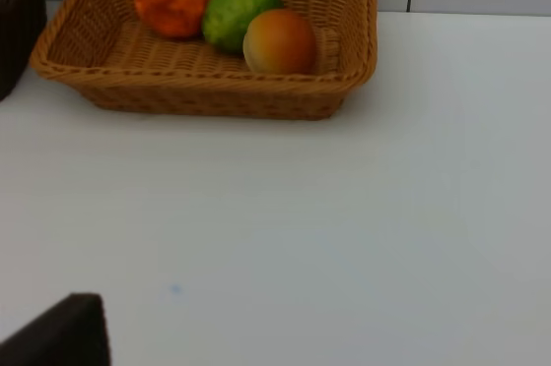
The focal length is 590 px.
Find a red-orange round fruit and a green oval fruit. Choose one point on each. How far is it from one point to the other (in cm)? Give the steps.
Red-orange round fruit: at (281, 41), depth ≈ 52.8 cm
Green oval fruit: at (238, 14), depth ≈ 56.4 cm
Offset across the image ≈ 5.4 cm
Depth offset = 56.4 - 52.8 = 3.6 cm
Distance = √(offset across the image² + depth offset²) = √(5.4² + 3.6²) = 6.5 cm
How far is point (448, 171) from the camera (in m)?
0.514
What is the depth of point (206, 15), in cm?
57.4
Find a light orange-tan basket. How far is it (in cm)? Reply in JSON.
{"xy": [198, 93], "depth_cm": 51.9}
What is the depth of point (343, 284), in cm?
43.6
